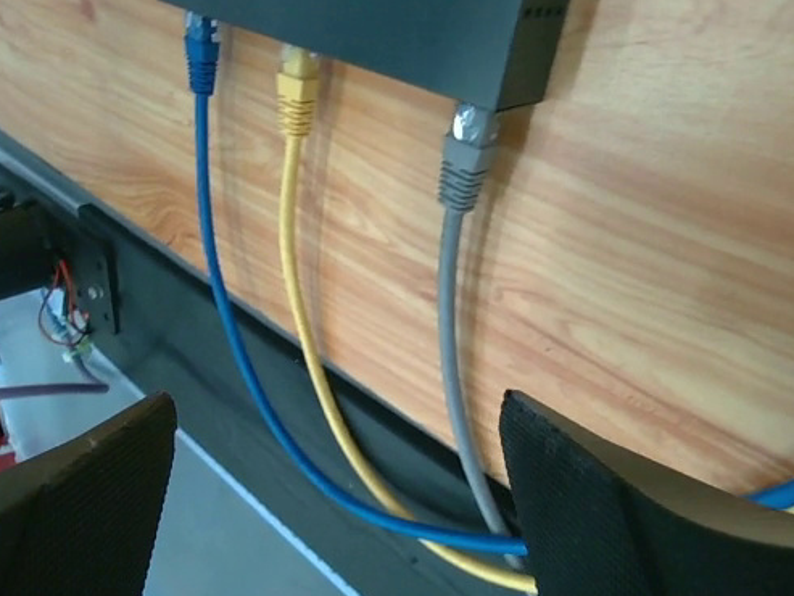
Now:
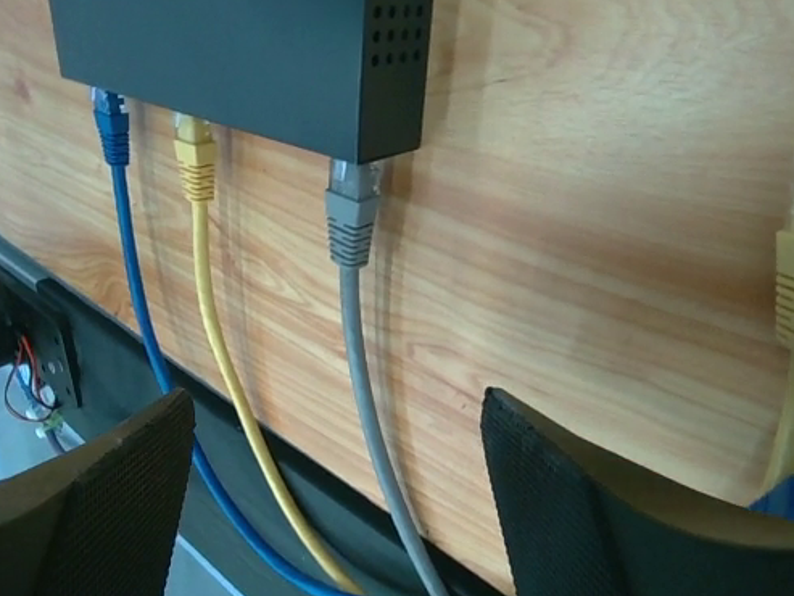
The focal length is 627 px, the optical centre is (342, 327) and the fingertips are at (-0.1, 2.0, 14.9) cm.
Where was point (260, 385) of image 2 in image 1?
[325, 320]
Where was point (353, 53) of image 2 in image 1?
[511, 4]
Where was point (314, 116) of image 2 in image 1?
[454, 62]
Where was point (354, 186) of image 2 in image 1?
[478, 134]
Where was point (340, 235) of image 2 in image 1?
[454, 180]
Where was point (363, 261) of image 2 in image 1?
[471, 206]
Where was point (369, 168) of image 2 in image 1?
[495, 117]
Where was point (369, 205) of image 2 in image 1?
[487, 153]
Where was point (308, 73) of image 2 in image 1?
[455, 19]
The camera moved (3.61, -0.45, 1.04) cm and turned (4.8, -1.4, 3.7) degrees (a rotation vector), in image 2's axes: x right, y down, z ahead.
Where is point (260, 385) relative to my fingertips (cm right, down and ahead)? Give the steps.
Match in image 1: (325, 320)
Lens distortion: small
Without the rotation = (325, 320) rotated by (-4.8, 1.4, -3.7) degrees = (342, 373)
Disparity in x = 342 - 260 = 82 px
Pixels from centre = 342 - 342 = 0 px
Depth = (focal length * move right - pixels from centre * move ahead) / disparity = (627 * 3.61 - 0 * 1.04) / 82 = (2263.47 - 0) / 82 = 2263.47 / 82 = 27.6 cm
Right of the camera = (x - centre x) * depth / focal length = (260 - 342) * 27.6 / 627 = -3.6 cm
Down from the camera = (y - centre y) * depth / focal length = (385 - 327) * 27.6 / 627 = 2.6 cm
Offset = (right, down, depth) - fingertips = (-3.6, 2.6, 27.6) - (-0.1, 2.0, 14.9) = (-3.5, 0.6, 12.7) cm
Between the fingers? no
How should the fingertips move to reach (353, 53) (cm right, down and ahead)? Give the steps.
Match in image 1: (511, 4)
Lens distortion: small
Without the rotation = (511, 4) rotated by (-4.8, 1.4, -3.7) degrees = (502, 56)
Disparity in x = 502 - 353 = 149 px
Pixels from centre = 502 - 342 = 160 px
Depth = (focal length * move right - pixels from centre * move ahead) / disparity = (627 * 3.61 - 160 * 1.04) / 149 = (2263.47 - 166.4) / 149 = 2097.07 / 149 = 14.1 cm
Right of the camera = (x - centre x) * depth / focal length = (353 - 342) * 14.1 / 627 = 0.2 cm
Down from the camera = (y - centre y) * depth / focal length = (53 - 327) * 14.1 / 627 = -6.2 cm
Offset = (right, down, depth) - fingertips = (0.2, -6.2, 14.1) - (-0.1, 2.0, 14.9) = (0.3, -8.2, -0.8) cm
Between the fingers? no
